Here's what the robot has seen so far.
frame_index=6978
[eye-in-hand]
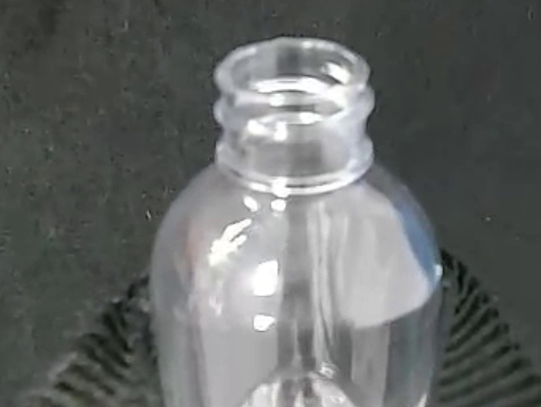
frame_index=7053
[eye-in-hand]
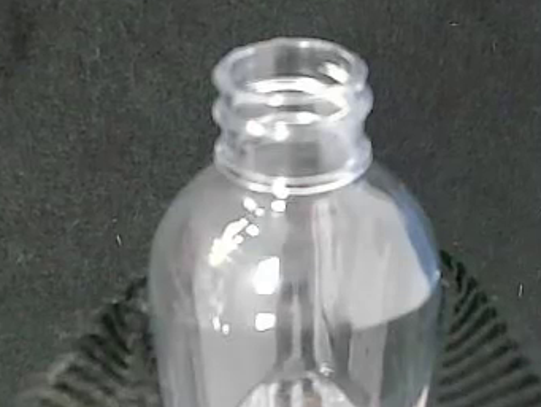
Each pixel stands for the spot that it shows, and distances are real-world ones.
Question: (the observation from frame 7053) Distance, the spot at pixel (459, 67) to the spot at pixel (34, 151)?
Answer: 125 mm

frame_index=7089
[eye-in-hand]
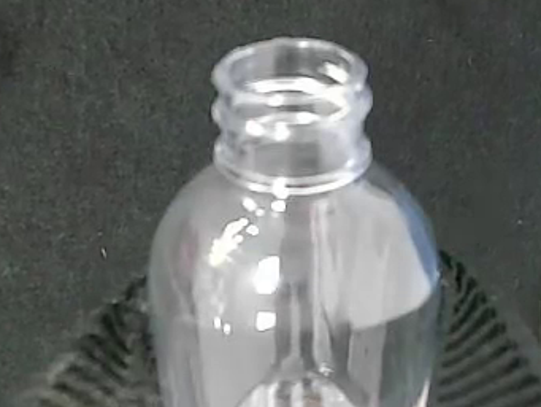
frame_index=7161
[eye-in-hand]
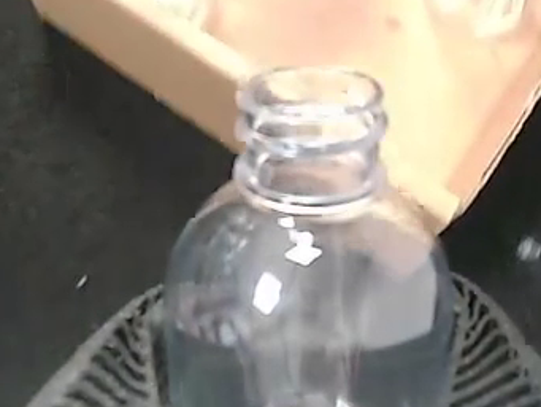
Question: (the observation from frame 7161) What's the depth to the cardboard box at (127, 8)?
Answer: 199 mm

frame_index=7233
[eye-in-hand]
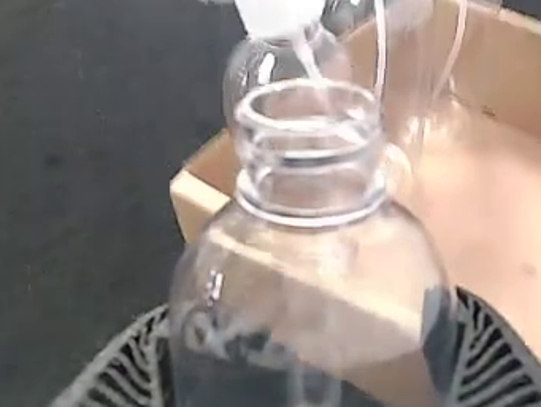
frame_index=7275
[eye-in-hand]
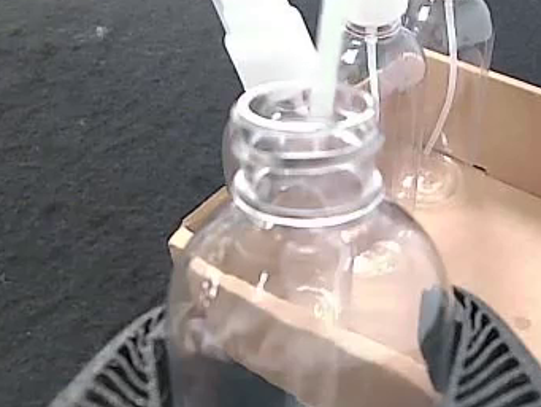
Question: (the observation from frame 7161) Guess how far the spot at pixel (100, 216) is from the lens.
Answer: 229 mm

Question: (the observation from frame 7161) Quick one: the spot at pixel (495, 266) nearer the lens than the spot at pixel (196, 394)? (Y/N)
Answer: N

